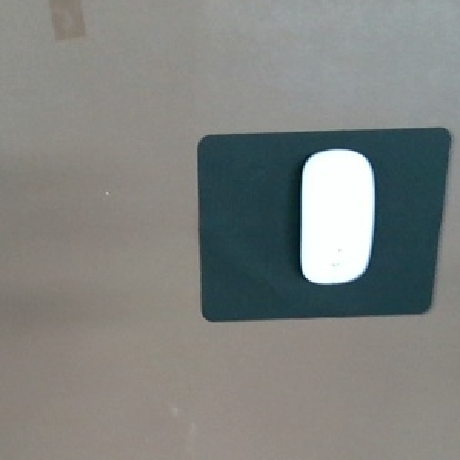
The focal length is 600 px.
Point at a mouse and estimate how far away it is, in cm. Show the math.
Pixel: (339, 176)
Opposite edges: (337, 150), (337, 283)
Span in the image = 283 - 150 = 133 px
Physical span ≈ 11.2 cm
Depth = focal length × physical span / span in the image = 600 × 11.2 / 133 = 50.5 cm
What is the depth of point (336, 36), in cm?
45.5
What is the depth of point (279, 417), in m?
0.570
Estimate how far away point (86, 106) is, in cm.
47.3
